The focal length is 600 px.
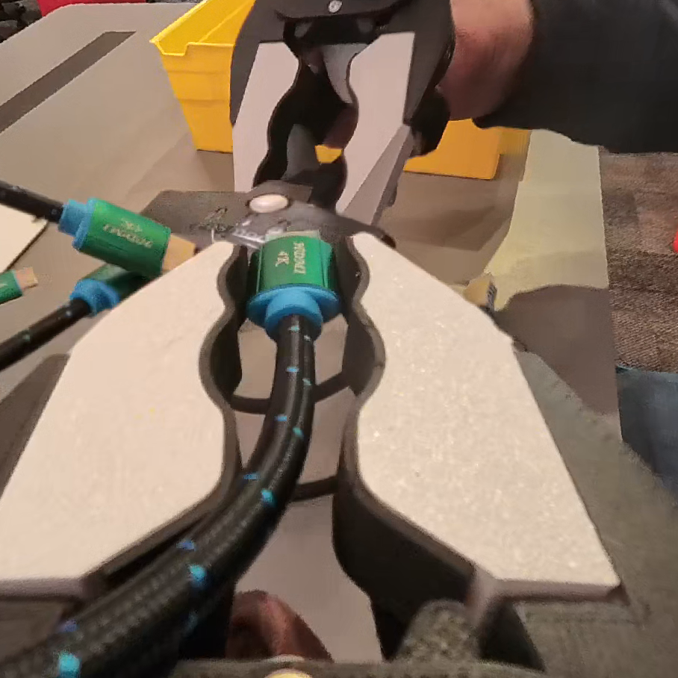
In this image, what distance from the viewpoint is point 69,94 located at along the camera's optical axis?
0.643m

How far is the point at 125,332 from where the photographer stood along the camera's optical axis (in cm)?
9.4

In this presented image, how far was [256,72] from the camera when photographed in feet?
0.838

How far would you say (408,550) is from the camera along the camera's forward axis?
0.069m

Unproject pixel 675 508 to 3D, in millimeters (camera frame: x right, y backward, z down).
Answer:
(38, -75, 19)

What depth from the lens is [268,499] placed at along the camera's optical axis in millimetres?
73

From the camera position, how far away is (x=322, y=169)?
26.1cm

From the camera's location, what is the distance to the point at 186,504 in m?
0.070

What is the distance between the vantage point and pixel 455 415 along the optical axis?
0.276ft

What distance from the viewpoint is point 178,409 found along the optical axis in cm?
8.2
